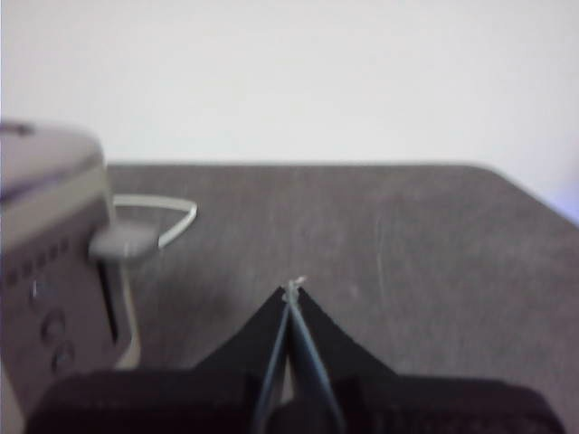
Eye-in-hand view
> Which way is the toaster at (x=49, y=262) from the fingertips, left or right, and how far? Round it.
left by 0.11 meters
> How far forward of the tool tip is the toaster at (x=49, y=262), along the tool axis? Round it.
0.05 meters
